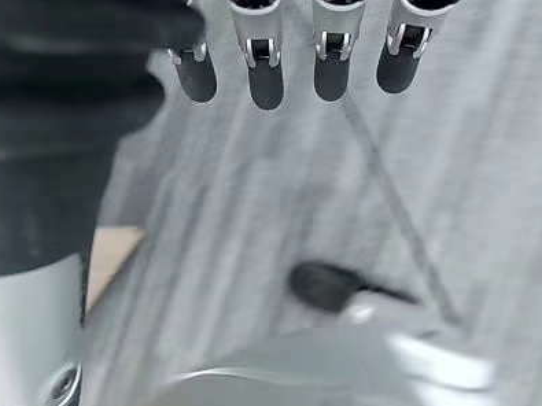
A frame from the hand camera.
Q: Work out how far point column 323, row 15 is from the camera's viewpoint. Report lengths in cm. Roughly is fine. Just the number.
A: 15
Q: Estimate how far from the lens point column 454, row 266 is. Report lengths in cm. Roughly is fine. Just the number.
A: 63
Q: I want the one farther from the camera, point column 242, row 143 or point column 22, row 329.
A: point column 242, row 143
